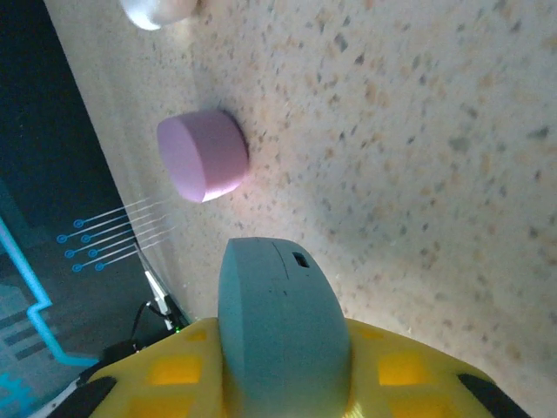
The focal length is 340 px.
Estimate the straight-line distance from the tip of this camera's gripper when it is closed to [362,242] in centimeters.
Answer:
4.0

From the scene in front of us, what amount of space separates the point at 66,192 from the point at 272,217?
661 millimetres

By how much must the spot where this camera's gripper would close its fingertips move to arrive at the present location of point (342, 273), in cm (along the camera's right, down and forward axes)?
(2.2, -1.2, 3.4)

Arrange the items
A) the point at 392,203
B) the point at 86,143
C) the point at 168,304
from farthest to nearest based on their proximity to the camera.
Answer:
the point at 86,143 → the point at 168,304 → the point at 392,203

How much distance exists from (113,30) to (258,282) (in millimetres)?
266

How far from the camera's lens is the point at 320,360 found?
7.4cm

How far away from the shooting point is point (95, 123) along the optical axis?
553 mm

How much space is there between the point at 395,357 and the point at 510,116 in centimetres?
5.2

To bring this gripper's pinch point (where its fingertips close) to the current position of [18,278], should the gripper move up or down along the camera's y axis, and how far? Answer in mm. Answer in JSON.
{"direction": "down", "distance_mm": 95}

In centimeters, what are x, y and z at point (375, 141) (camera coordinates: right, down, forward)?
(2.5, -1.9, 9.0)

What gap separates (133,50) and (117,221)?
57.7 centimetres

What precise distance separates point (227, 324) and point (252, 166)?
0.287 ft

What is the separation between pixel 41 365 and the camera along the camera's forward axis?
73.2 cm

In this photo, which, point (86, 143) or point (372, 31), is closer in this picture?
point (372, 31)

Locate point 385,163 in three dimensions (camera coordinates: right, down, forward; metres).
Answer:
(0.028, -0.013, 0.090)

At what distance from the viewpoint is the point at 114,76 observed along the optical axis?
1.031 feet

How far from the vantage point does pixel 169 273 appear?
0.501m

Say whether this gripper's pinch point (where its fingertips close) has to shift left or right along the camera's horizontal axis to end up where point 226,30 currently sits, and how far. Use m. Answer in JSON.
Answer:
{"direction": "left", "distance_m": 0.022}

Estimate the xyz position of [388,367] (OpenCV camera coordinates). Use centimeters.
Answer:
(2.1, 3.0, 6.5)

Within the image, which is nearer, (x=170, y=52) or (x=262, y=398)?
(x=262, y=398)

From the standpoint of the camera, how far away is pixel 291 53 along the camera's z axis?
104 mm

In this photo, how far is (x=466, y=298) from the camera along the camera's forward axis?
85 millimetres

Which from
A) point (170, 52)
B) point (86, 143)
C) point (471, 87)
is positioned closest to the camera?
point (471, 87)

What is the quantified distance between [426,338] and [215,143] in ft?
0.343

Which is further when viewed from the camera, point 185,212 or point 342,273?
point 185,212

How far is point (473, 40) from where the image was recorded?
6.2cm

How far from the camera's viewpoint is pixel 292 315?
7.7cm
